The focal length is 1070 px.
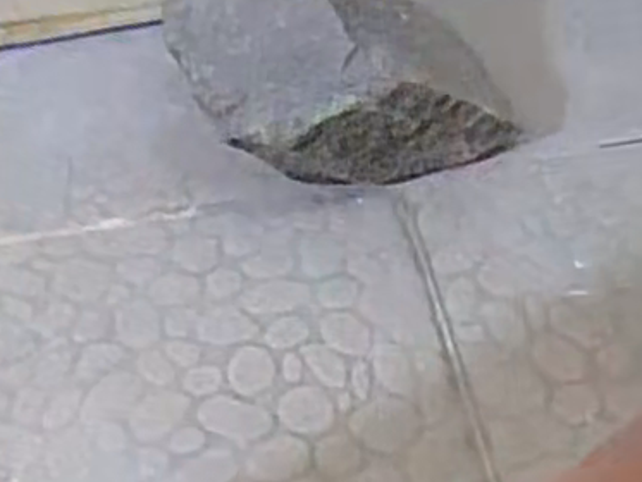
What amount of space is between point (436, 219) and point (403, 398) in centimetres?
14.0

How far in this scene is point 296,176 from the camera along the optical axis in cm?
71.8

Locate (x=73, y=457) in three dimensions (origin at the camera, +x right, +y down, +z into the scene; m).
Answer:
(-0.134, 0.117, 0.591)

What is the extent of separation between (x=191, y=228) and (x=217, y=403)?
13.9cm

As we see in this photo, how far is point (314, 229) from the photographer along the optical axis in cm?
70.8

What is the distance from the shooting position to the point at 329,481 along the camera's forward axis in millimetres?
573

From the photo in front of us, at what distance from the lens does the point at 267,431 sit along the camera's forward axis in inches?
23.44

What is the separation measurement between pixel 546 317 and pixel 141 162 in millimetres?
301

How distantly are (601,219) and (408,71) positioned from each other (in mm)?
158

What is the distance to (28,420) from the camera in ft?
2.003

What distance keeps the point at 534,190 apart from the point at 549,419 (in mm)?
179

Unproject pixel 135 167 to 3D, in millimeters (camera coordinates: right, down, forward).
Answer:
(-129, -52, 753)

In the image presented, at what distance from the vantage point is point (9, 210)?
73.9 centimetres

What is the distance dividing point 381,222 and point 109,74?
256 mm

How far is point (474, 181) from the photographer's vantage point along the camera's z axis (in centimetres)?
72.6

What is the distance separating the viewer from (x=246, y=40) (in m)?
0.671

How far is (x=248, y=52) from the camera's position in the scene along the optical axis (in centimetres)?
66.9

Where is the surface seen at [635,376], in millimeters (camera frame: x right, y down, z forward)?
(180, 77, 606)
